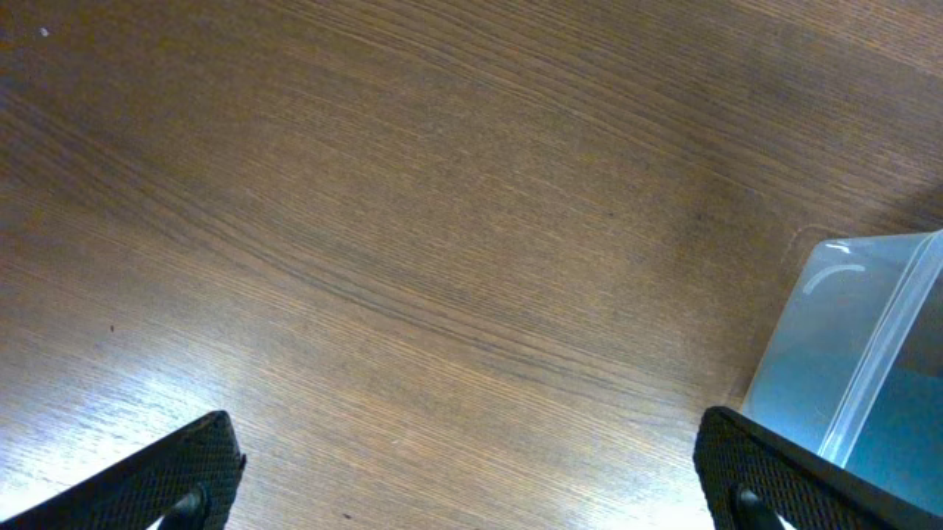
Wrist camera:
[INFO] the container located at (846, 389) lateral displacement: Right by 0.165 m
[INFO] fingertip plane to the container located at (846, 389): 0.093 m
